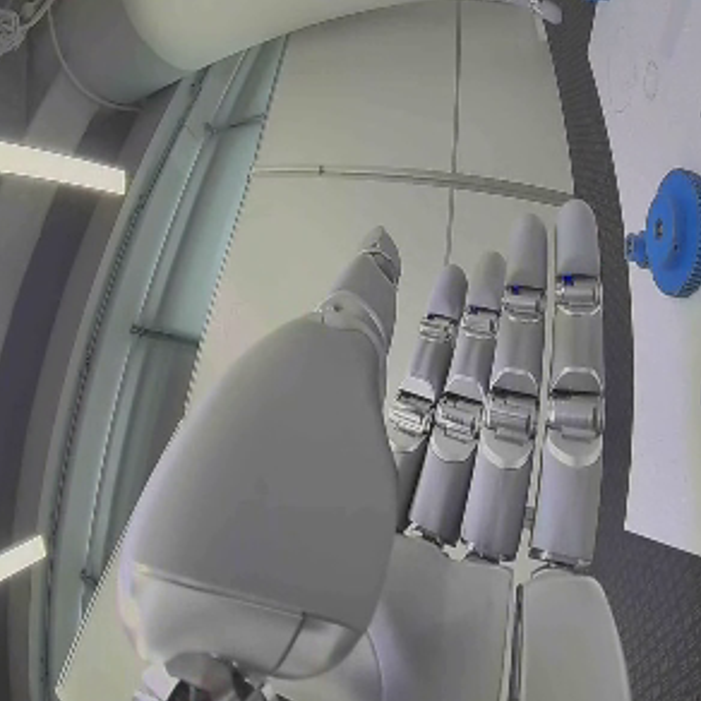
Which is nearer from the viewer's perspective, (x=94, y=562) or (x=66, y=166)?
(x=66, y=166)

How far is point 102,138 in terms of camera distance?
146.2cm

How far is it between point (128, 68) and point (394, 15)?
4.599 feet

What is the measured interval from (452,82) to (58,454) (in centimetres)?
214.8

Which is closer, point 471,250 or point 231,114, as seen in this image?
point 471,250

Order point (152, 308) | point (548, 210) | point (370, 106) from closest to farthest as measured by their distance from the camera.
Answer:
point (548, 210)
point (370, 106)
point (152, 308)

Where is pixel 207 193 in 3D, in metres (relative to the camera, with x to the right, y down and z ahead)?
(-0.797, -0.705, 1.625)

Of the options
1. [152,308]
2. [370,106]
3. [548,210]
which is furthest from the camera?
[152,308]

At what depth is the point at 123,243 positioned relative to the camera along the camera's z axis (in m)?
1.329

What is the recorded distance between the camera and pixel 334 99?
1190 mm

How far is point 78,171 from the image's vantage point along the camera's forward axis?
99.2 cm

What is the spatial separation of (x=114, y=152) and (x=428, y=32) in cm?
174.0

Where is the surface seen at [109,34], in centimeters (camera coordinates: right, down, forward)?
(-117.2, -123.8, 102.1)

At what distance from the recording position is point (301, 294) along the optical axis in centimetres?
107.4

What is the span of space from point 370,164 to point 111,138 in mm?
1608

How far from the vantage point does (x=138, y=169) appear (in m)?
1.314

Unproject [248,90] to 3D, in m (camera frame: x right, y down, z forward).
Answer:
(-0.634, -1.311, 1.722)

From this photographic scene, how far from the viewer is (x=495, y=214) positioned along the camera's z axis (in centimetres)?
95.4

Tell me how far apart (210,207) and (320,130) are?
76.6 cm

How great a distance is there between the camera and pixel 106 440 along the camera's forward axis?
4.557 ft

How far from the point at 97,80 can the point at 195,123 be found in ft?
2.102

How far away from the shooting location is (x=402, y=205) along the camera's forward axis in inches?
40.89
